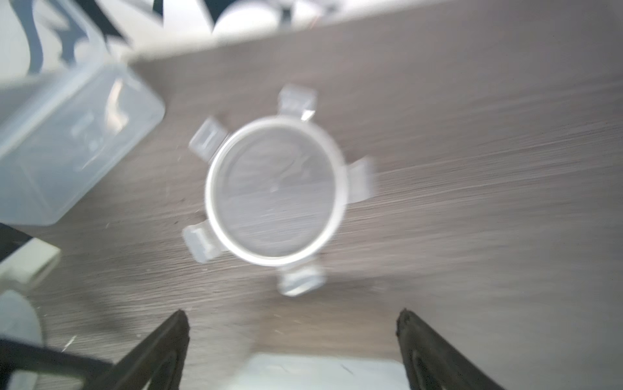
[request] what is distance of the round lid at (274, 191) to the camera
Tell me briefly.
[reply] Somewhere near 24.0 cm.
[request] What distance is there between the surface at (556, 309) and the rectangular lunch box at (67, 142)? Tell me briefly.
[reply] It comes to 46.9 cm.
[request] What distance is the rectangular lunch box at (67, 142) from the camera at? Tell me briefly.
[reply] The depth is 21.0 cm.
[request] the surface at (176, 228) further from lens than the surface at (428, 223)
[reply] yes
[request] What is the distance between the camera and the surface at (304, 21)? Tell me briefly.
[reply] Estimated at 28.5 cm.
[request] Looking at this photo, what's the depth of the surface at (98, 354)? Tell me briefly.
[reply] It's 23.4 cm away.
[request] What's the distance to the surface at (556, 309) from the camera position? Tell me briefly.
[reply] The camera is 19.0 cm from the surface at (556, 309).
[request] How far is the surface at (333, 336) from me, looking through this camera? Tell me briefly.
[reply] Maybe 20.8 cm.
